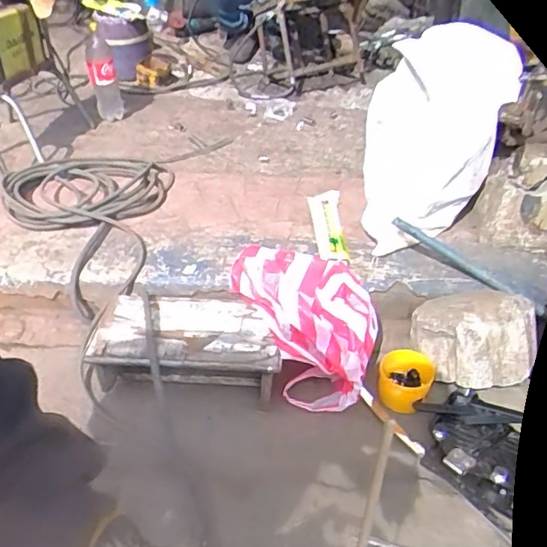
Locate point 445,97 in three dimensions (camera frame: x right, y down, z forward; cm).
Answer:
(41.5, -42.4, 132.4)

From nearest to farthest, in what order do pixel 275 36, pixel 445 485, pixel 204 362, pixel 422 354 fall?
pixel 445 485 < pixel 204 362 < pixel 422 354 < pixel 275 36

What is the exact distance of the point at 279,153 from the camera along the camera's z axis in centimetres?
187.5

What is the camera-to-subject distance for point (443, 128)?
1333 mm

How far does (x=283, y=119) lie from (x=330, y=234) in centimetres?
78.9

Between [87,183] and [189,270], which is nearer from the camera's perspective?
[189,270]

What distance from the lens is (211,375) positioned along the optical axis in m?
1.26

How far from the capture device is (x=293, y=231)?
4.881 ft

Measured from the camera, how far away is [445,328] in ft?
3.99

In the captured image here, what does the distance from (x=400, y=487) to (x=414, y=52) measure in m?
0.96

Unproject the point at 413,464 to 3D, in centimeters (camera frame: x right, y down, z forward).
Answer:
(28.2, 38.7, 110.8)

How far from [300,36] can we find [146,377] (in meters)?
1.84

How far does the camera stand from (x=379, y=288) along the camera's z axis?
134.6 centimetres

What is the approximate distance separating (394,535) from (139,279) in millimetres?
812

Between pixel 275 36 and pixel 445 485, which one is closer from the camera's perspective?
pixel 445 485

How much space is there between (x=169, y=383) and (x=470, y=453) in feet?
2.18

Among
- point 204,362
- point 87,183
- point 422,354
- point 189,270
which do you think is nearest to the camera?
point 204,362

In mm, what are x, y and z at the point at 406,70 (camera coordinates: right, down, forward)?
(321, -491, 1323)

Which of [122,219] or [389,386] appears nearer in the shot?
[389,386]

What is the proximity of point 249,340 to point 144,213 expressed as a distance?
1.912ft

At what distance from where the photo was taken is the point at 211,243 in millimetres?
1451

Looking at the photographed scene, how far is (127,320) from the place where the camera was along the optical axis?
1.23 m

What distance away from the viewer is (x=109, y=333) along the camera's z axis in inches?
47.45
